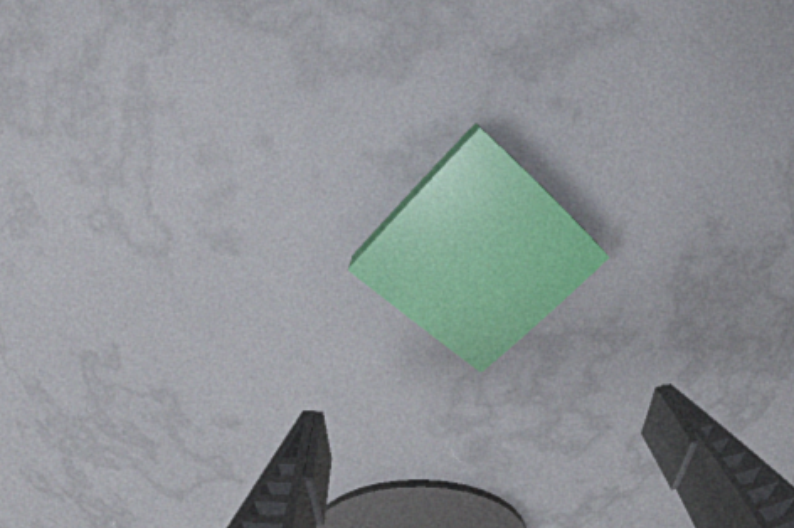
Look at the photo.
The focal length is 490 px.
**Question:** Sideways and up-down adjustment to point the claw at the tile?
A: 0.5 cm to the left, then 4.1 cm down
B: 0.5 cm to the left, then 4.1 cm up
**Answer:** B: 0.5 cm to the left, then 4.1 cm up

**Question:** teleop check: sideways distance from claw to the spot at pixel (692, 128)?
A: 5.8 cm to the right
B: 5.8 cm to the left
**Answer:** A: 5.8 cm to the right

**Question:** Gripper pointing at the spot at pixel (559, 515) with under 4 cm of offset from its axis?
A: Yes
B: No
**Answer:** B: No

